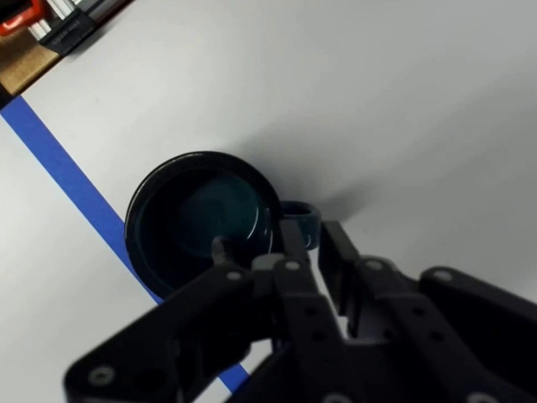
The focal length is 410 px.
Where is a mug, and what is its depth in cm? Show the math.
Position in the image: (204, 197)
Edges: (125, 242), (275, 192)
Span in pixels = sqrt((275 - 125)^2 + (242 - 192)^2) = 158 px
Actual span ≈ 10.7 cm
Distance = focal length * actual span / span in pixels = 410 * 10.7 / 158 = 27.8 cm
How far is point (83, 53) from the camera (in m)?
0.327
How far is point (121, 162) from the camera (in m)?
0.342
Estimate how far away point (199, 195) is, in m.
0.308
